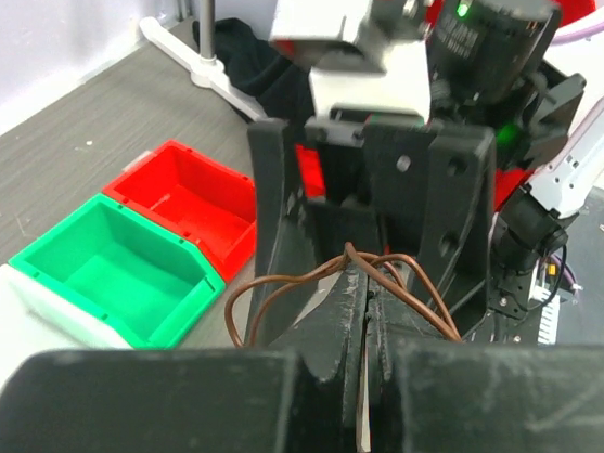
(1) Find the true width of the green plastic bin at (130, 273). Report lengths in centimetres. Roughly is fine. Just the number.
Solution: 12
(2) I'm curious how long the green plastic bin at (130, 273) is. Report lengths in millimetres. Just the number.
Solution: 185
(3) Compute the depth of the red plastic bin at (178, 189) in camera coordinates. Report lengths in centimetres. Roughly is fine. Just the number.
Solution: 67
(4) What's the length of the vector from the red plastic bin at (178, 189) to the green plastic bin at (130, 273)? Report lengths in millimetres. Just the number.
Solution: 147
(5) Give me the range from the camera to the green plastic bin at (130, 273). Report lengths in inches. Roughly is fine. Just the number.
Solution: 23
